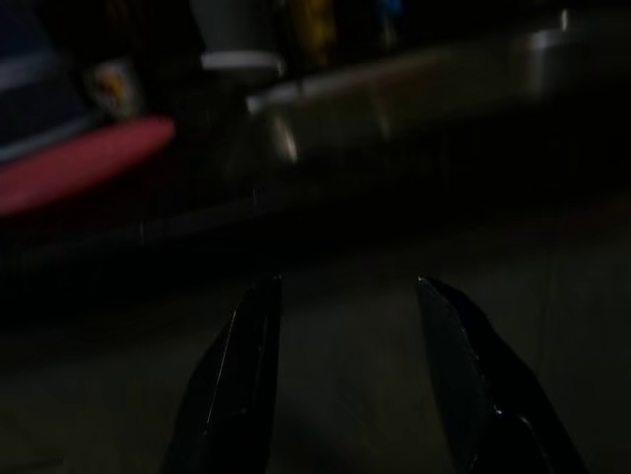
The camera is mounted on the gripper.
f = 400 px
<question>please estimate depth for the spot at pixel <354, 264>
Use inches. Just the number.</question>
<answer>10.0</answer>
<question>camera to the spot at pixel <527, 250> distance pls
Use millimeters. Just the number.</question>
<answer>260</answer>
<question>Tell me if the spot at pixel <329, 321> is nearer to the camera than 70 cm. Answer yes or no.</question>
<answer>Yes.</answer>
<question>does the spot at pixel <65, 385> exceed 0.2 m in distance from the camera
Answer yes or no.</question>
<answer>Yes.</answer>
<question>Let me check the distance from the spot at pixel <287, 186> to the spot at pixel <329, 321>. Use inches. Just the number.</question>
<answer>4.7</answer>
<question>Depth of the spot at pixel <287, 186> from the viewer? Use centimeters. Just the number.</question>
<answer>21.4</answer>
